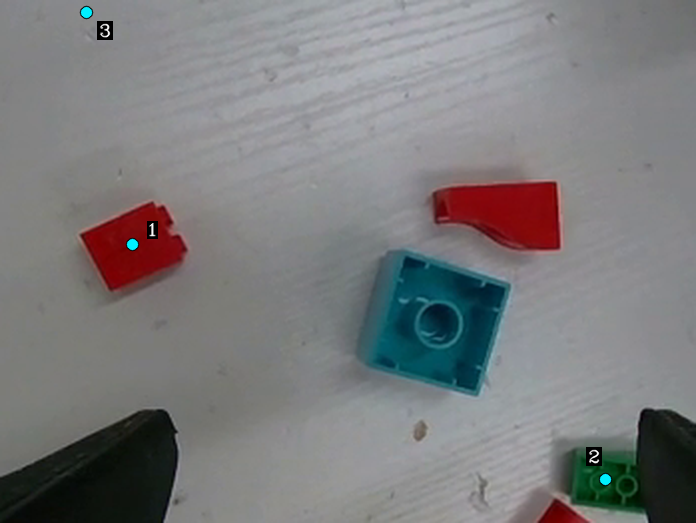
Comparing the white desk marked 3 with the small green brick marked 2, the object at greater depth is the small green brick.
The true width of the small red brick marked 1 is 2.2 centimetres.
